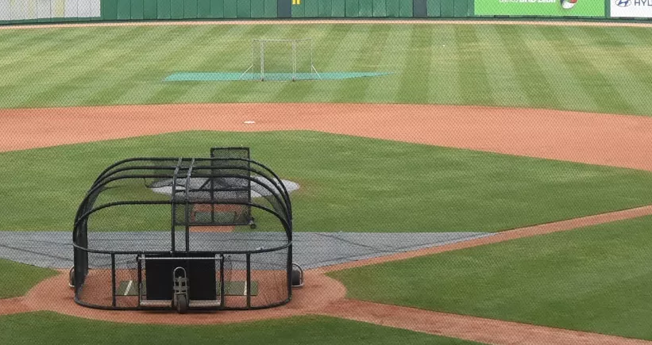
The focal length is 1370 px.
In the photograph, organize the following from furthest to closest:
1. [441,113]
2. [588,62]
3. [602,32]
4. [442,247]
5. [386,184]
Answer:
1. [602,32]
2. [588,62]
3. [441,113]
4. [386,184]
5. [442,247]

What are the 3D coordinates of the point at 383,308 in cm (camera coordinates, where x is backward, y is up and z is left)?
(-2255, -223, -94)

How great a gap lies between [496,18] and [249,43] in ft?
52.2

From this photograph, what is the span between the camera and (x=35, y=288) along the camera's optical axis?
23627mm

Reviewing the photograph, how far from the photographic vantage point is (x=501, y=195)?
3117 centimetres

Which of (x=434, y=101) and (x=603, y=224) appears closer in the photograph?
(x=603, y=224)

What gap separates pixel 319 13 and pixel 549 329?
51.9 metres

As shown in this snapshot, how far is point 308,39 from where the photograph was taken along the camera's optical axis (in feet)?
208

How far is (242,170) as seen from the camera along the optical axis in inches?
1061

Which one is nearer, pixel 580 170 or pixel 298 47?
pixel 580 170

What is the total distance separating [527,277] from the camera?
2434 centimetres

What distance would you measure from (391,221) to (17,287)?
8492 millimetres

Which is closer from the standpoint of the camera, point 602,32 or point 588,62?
point 588,62

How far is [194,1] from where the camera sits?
72.4 m

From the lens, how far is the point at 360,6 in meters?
72.1

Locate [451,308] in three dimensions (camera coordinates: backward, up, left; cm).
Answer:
(-2259, -222, -203)

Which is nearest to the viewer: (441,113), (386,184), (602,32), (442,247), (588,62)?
(442,247)

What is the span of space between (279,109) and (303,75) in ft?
25.5

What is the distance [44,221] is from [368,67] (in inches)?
1080

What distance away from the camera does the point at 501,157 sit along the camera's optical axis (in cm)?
3600

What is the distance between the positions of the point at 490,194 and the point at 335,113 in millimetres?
12963

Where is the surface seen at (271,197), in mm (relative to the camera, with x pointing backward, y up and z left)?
(-29345, -528, 1174)

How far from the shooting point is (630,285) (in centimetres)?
2381
